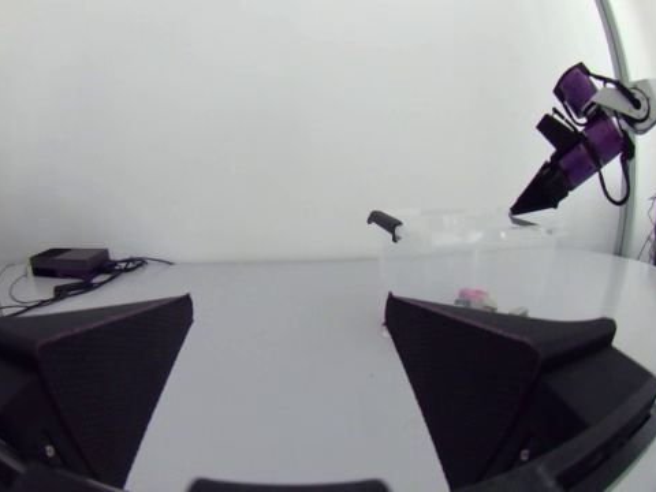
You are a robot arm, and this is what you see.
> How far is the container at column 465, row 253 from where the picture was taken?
It's 34.7 cm away.
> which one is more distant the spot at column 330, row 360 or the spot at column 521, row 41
The spot at column 521, row 41.
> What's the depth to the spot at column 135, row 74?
Depth: 62.5 cm.
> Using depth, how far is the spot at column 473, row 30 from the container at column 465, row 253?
79.5 cm
